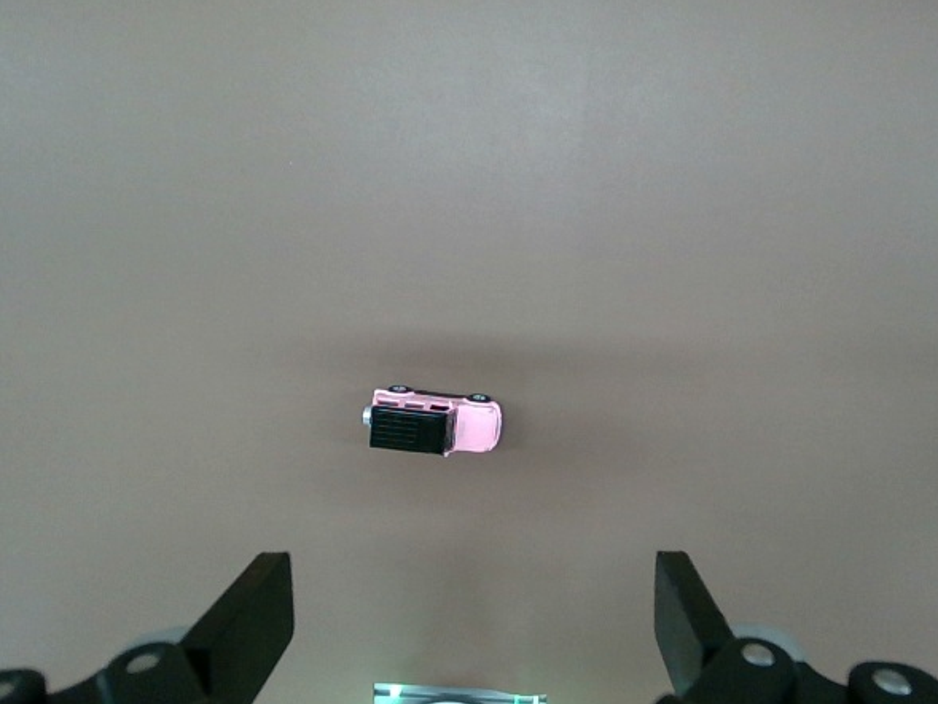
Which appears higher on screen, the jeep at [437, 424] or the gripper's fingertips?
the jeep at [437, 424]
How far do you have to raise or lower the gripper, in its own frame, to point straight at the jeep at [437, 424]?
down: 0.060 metres
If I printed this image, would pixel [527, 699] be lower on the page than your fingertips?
yes
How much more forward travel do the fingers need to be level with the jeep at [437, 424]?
about 0.407 metres
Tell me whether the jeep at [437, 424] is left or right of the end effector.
left
